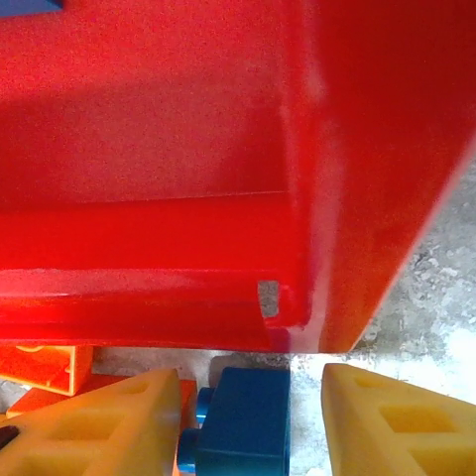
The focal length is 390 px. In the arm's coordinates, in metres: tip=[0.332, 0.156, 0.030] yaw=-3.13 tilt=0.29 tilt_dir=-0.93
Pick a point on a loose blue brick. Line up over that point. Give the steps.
Loose blue brick: pixel (241, 426)
Where the gripper would land: (260, 353)
Offset right in the image ≈ -0.001 m
Offset up in the image ≈ -0.007 m
Image right, in the arm's axes = (cos(yaw), sin(yaw)) = (cos(-3.13), sin(-3.13)) = (-1.000, -0.012)
Image up, in the arm's axes = (-sin(yaw), cos(yaw)) = (0.012, -1.000)
Move = offset right × image right + offset up × image up = -0.001 × (-1.000, -0.012) + (-0.007) × (0.012, -1.000) = (0.001, 0.007) m
New position = tip + move = (0.332, 0.156) + (0.001, 0.007) = (0.333, 0.163) m
Distance to move = √(0.001² + 0.007²) = 0.007 m
Lined up before moving (within 0.02 m)? 0.007 < 0.02, so yes
